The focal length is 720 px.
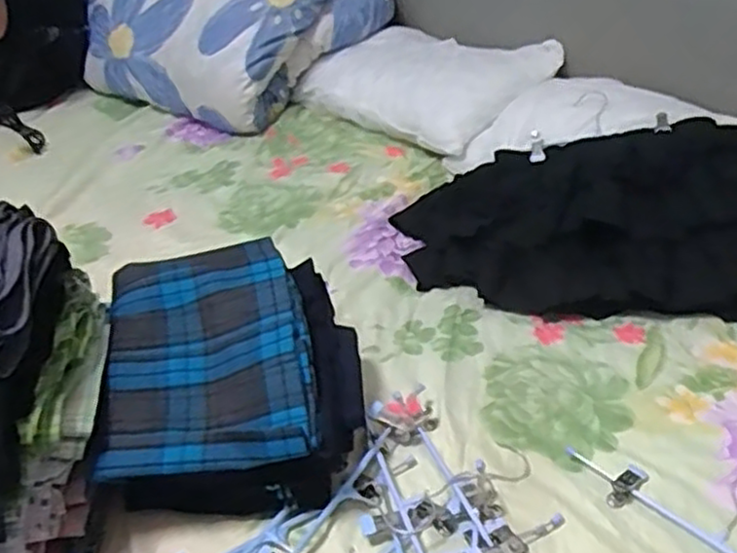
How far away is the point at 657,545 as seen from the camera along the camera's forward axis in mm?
620

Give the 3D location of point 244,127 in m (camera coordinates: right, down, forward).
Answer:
(-0.220, -0.266, 1.284)

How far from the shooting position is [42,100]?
4.720 ft

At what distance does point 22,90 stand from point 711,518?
4.438 feet

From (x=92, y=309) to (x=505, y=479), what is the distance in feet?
1.424

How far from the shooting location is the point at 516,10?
1.226 metres

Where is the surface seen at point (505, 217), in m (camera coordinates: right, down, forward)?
(0.183, -0.078, 0.945)

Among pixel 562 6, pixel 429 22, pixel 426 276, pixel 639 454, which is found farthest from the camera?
pixel 429 22

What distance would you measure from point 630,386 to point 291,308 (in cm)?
38.3

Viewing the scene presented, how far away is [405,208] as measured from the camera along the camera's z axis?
3.525 feet

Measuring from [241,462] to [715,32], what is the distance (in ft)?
3.087

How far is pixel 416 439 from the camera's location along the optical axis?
74.1 cm

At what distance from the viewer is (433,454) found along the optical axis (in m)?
0.728

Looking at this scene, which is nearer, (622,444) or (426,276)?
(622,444)

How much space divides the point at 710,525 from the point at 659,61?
30.40 inches

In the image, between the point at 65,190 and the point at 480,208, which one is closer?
the point at 480,208

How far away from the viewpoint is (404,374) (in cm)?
81.8

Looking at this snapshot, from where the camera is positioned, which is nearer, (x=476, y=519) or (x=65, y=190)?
(x=476, y=519)

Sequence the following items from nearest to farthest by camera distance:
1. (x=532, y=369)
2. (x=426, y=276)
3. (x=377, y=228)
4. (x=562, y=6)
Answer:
1. (x=532, y=369)
2. (x=426, y=276)
3. (x=377, y=228)
4. (x=562, y=6)

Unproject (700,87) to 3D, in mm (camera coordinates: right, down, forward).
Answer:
(528, -301, 1115)

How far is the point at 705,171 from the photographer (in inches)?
33.76

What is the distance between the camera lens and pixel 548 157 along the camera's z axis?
1044 millimetres

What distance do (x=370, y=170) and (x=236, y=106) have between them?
0.272 metres
